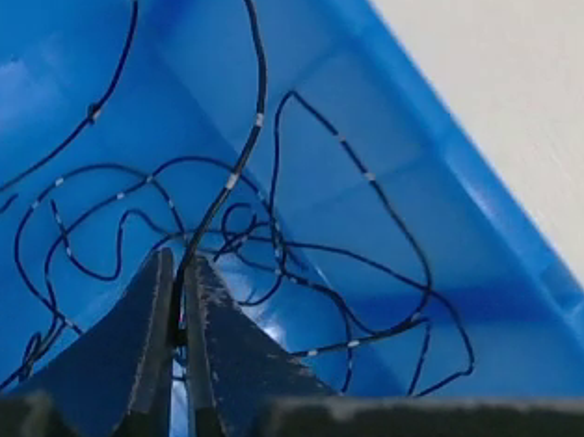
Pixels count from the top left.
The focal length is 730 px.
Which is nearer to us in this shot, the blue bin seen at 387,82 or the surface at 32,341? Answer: The blue bin seen at 387,82.
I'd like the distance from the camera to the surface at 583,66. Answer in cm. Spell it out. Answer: Thirty-seven centimetres.
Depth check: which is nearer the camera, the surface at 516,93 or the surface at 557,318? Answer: The surface at 557,318.
